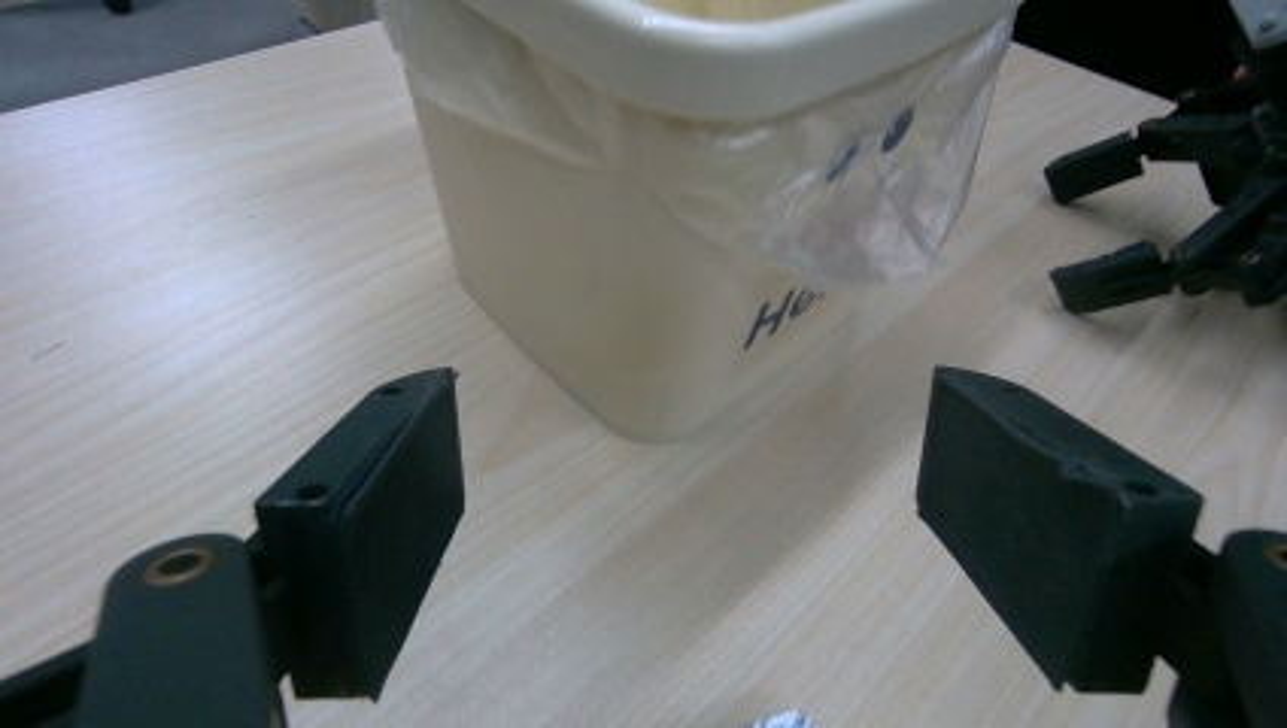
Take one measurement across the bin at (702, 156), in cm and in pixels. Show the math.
Real size ≈ 17.7 cm
Edges: (444, 219), (951, 219)
Size in pixels = 951 - 444 = 507 px
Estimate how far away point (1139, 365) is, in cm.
28.0
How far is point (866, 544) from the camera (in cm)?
21.7
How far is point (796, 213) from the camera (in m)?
0.163
